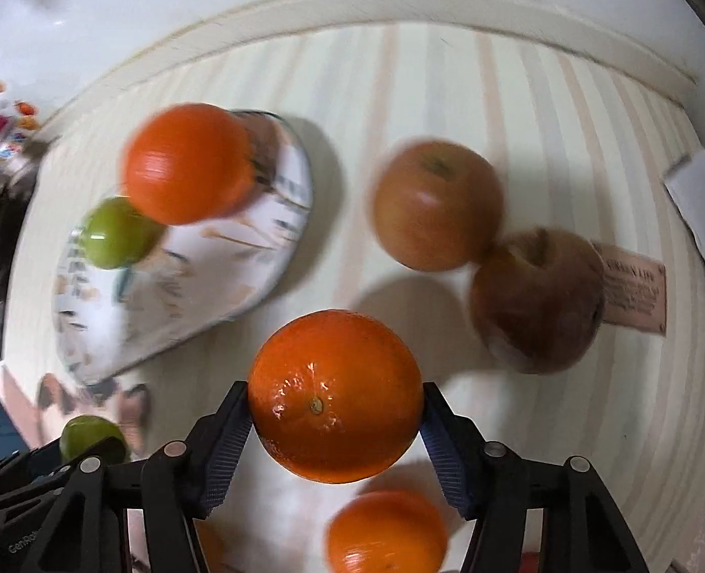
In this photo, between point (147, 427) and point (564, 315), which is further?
point (147, 427)

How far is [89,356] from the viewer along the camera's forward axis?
195mm

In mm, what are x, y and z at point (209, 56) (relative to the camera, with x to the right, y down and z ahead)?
(-161, -276, 264)

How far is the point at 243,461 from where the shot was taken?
0.166 metres

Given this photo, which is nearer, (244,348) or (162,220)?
(162,220)

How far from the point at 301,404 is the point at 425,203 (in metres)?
0.085

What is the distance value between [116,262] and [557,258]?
262 millimetres

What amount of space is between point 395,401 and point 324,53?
281 millimetres

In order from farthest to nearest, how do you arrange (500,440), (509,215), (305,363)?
(509,215), (500,440), (305,363)

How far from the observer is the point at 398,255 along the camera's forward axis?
0.140m

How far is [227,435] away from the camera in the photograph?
0.079 meters

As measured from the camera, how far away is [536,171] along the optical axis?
0.166 meters

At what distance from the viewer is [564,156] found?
0.164 meters

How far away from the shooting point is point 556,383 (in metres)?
0.141

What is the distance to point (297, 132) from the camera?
0.676 ft

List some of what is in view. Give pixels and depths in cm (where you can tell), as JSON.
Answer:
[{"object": "brown label", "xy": [634, 295]}, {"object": "orange", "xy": [335, 396], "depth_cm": 8.8}]

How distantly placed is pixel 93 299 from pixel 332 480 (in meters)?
0.266

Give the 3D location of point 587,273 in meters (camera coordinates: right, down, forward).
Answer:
(0.091, -0.007, 0.095)
